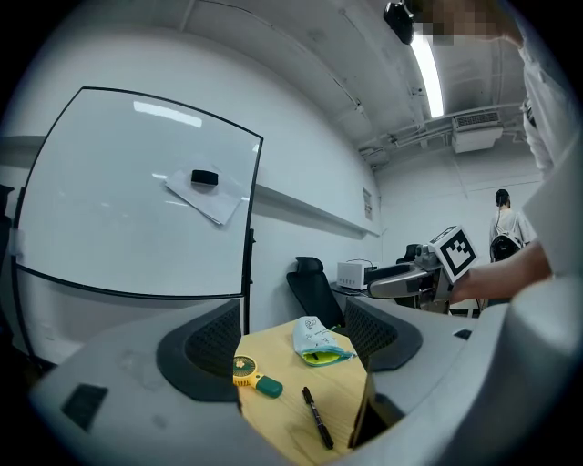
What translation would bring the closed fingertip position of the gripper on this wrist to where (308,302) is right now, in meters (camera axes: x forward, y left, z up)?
(0.822, -0.101, -0.453)

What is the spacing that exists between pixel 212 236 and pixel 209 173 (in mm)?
264

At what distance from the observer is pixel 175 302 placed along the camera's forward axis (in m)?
0.579

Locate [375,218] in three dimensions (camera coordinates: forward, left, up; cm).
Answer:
(245.1, -161.5, 28.1)

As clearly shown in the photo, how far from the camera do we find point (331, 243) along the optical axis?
5.244 ft

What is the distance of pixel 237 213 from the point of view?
0.606m

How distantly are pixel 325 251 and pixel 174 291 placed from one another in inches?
54.25

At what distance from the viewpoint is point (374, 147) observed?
2.164 m

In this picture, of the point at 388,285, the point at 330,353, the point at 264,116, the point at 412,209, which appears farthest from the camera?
the point at 412,209

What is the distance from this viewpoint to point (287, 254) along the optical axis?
1.159m

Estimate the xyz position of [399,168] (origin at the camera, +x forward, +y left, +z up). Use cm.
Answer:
(239.9, -231.6, 141.0)

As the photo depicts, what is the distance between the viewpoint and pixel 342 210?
157.0cm

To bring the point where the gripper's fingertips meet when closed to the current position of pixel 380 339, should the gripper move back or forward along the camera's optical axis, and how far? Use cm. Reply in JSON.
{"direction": "back", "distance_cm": 6.0}

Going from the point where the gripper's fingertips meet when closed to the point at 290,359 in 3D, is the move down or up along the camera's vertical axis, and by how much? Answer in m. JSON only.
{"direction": "down", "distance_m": 0.307}

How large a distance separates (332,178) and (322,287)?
1.180 metres

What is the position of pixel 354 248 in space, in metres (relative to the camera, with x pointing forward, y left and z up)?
(2.003, -0.946, -0.244)

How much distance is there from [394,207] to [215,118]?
3156 millimetres

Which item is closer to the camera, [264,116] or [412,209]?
[264,116]

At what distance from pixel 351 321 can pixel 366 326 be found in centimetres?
2.0

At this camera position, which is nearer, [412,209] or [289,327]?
[289,327]

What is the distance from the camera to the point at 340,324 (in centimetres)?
98.2

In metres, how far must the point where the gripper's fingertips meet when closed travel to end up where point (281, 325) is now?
0.527

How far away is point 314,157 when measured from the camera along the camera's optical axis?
130.0cm

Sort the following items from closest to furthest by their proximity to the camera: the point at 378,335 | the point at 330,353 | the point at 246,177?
1. the point at 378,335
2. the point at 330,353
3. the point at 246,177

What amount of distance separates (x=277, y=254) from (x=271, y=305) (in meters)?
0.414

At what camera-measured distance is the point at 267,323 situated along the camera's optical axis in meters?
0.970

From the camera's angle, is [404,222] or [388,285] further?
[404,222]
